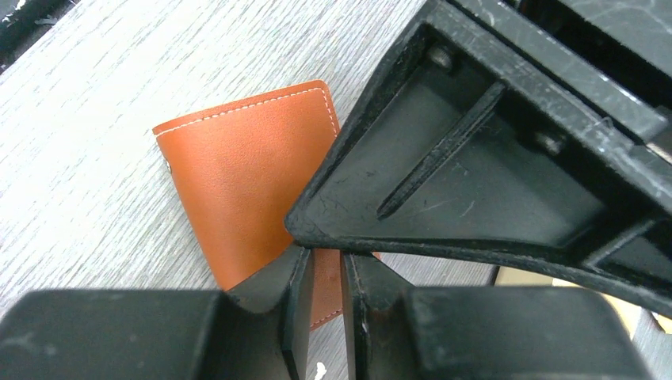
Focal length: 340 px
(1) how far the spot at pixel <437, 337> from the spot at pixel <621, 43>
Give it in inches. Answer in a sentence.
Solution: Measured point to point, the spot at pixel <437, 337> and the spot at pixel <621, 43> are 2.6 inches apart.
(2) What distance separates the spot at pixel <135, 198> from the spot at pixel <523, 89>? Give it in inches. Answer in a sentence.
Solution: Measured in 3D, the distance from the spot at pixel <135, 198> to the spot at pixel <523, 89> is 5.8 inches.
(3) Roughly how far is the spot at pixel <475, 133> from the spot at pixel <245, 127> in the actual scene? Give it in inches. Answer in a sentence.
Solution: Measured in 3D, the distance from the spot at pixel <475, 133> to the spot at pixel <245, 127> is 3.4 inches.
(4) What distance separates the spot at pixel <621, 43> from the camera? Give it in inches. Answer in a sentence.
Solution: Seen from the camera, the spot at pixel <621, 43> lies at a depth of 2.4 inches.
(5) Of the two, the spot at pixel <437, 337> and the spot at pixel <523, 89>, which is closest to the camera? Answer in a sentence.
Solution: Comparing the spot at pixel <437, 337> with the spot at pixel <523, 89>, the nearer to the camera is the spot at pixel <437, 337>.
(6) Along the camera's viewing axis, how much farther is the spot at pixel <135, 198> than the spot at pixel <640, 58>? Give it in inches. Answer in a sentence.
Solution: In this image, the spot at pixel <135, 198> is behind the spot at pixel <640, 58> by roughly 3.4 inches.
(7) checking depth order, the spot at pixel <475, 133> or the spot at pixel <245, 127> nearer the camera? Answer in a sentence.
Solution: Measured from the camera, the closer of the spot at pixel <475, 133> and the spot at pixel <245, 127> is the spot at pixel <475, 133>.
